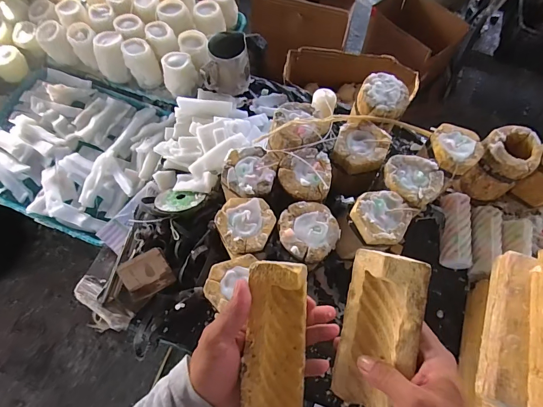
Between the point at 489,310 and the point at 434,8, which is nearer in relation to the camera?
the point at 489,310

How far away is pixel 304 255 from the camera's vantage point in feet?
1.686

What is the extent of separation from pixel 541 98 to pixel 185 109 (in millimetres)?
1620

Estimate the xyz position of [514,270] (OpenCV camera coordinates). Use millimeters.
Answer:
(344, 96, 487)

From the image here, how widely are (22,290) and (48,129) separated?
80.6 cm

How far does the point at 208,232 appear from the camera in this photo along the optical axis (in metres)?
0.620

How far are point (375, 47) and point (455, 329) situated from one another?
4.244ft

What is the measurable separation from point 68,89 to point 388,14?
1.390 meters

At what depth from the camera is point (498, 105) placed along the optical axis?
1.611 m

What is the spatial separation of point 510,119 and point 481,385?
1.570 metres

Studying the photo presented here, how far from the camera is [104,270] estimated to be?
24.53 inches

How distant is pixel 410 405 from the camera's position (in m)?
0.285

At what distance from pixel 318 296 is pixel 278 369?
1.002 feet

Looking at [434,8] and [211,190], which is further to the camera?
[434,8]

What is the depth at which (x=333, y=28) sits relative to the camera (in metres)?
1.303

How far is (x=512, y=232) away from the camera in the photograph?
0.635m

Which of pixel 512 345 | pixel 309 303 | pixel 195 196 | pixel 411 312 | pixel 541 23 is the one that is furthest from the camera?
pixel 541 23

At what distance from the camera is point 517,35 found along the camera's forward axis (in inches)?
55.77

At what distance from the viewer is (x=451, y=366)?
0.306 m

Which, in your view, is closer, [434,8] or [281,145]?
[281,145]

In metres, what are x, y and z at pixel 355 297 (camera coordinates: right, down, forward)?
(0.089, 0.100, 0.366)

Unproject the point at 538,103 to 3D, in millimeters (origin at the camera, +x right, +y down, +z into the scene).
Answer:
(1197, -447, 1538)

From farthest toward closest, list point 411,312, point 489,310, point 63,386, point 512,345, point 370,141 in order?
1. point 63,386
2. point 370,141
3. point 489,310
4. point 512,345
5. point 411,312
